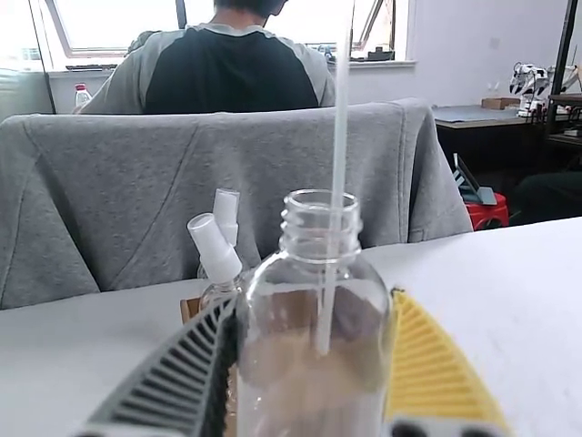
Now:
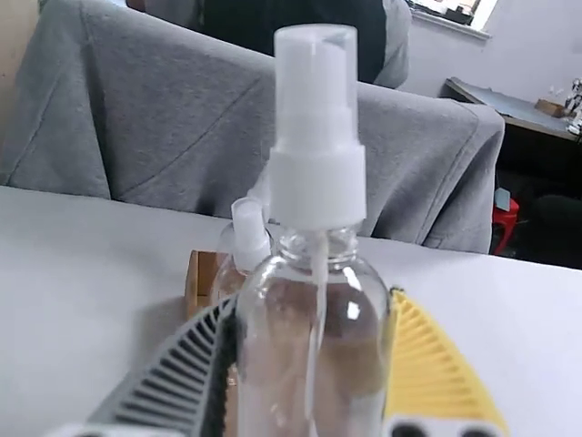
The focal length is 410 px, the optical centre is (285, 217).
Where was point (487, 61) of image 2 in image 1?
[423, 84]
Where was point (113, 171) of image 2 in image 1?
[94, 264]
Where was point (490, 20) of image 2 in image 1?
[409, 49]
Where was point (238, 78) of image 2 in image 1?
[180, 141]
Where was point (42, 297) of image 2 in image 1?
[47, 390]
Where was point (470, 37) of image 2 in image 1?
[398, 69]
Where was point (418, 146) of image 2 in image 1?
[362, 149]
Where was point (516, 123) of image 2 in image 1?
[470, 125]
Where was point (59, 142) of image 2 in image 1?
[36, 251]
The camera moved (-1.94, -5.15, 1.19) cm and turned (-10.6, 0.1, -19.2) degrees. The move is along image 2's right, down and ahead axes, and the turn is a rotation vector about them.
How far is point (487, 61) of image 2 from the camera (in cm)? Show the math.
Match in image 1: (423, 84)
Lens distortion: small
With the camera's turn undone = (423, 84) rotated by (10.6, -0.1, 19.2) degrees = (484, 54)
Shift in y = 54 - 61 = -7 px, too small to triangulate
Depth by eye ~ 238.3 cm
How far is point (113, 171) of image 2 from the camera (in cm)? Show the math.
Match in image 1: (94, 264)
Lens distortion: small
With the camera's turn undone = (94, 264) rotated by (10.6, -0.1, 19.2) degrees = (99, 123)
Shift in y = 123 - 171 = -48 px
Pixels from centre = 123 - 217 = -94 px
Depth = (focal length * move down - pixels from centre * move ahead) / shift = (410 * (-5.15) - (-94) * 1.19) / (-48) = (-2111.5 - (-111.86)) / (-48) = -1999.64 / (-48) = 41.7 cm
